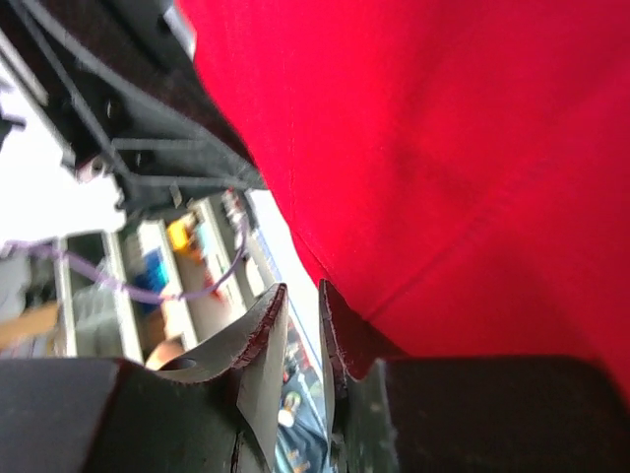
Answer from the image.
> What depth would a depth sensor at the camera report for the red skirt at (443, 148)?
Depth: 3.8 inches.
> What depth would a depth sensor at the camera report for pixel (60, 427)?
Depth: 1.2 inches.
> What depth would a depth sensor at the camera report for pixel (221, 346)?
Depth: 3.4 inches.
